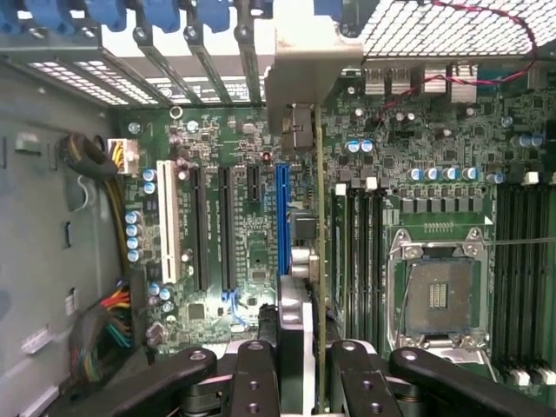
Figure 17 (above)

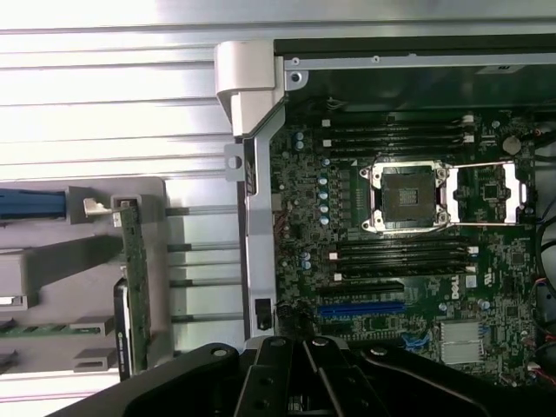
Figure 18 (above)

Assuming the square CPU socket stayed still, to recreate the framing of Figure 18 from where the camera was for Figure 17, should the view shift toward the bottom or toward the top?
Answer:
toward the bottom
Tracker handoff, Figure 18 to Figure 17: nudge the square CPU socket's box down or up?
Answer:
down
